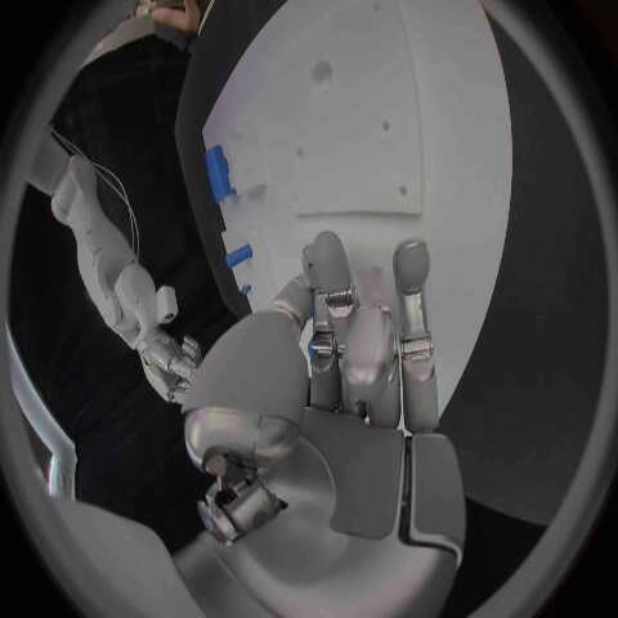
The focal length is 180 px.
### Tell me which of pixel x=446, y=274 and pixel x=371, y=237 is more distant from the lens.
Pixel x=371, y=237.

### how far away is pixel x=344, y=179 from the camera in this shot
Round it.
Roughly 10 centimeters.

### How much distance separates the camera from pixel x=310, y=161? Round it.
Roughly 11 centimeters.

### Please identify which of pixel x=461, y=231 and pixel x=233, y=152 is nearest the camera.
Pixel x=461, y=231.

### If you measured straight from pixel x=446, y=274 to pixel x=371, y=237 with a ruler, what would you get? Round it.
Roughly 5 centimeters.

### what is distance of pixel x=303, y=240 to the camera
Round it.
Roughly 16 centimeters.

